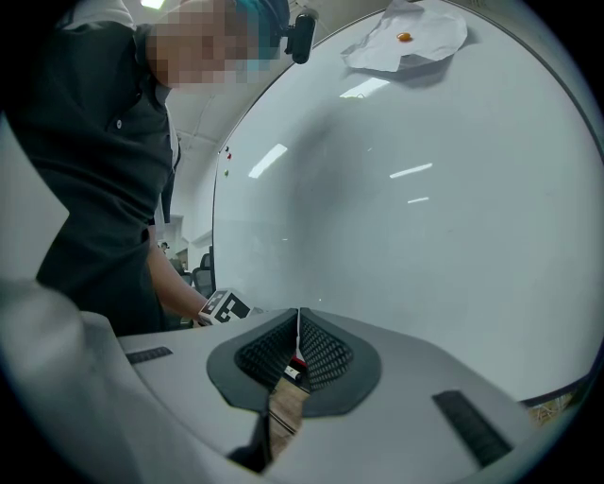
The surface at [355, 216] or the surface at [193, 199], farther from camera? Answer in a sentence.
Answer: Between the surface at [355, 216] and the surface at [193, 199], the more distant from the lens is the surface at [193, 199].
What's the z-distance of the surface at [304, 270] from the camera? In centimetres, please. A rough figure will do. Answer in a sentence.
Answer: The range from the camera to the surface at [304, 270] is 25 cm.
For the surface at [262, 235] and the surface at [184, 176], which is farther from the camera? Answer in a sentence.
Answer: Of the pair the surface at [262, 235] and the surface at [184, 176], the one farther out is the surface at [184, 176].
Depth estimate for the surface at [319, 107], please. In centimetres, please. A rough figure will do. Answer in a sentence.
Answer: The surface at [319, 107] lies at roughly 23 cm from the camera.
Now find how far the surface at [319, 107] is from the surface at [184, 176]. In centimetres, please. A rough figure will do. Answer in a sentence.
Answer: The surface at [184, 176] and the surface at [319, 107] are 360 cm apart.
